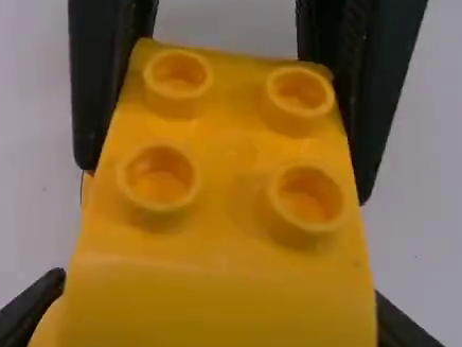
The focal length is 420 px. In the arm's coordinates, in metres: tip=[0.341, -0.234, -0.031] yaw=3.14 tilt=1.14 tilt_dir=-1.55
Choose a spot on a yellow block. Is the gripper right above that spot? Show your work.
Yellow block: at (220, 274)
Where the gripper would land: (197, 290)
Offset right in the picture ≈ 0.006 m
Offset up in the picture ≈ -0.014 m (measured in the arm's xy plane; from this camera angle, the point appears above the landing spot)
Picture right, in the arm's axes = (cos(yaw), sin(yaw)) = (cos(3.14), sin(3.14)) = (-1.000, 0.002)
Picture up, in the arm's axes = (-sin(yaw), cos(yaw)) = (-0.002, -1.000)
Move = offset right × picture right + offset up × picture up = 0.006 × (-1.000, 0.002) + (-0.014) × (-0.002, -1.000) = (-0.006, 0.014) m
Goal = tip + move = (0.341, -0.234) + (-0.006, 0.014) = (0.335, -0.220) m
Length of the move = √((-0.006)² + 0.014²) = 0.015 m
Lined up (within 0.02 m)? 0.015 < 0.02, so yes
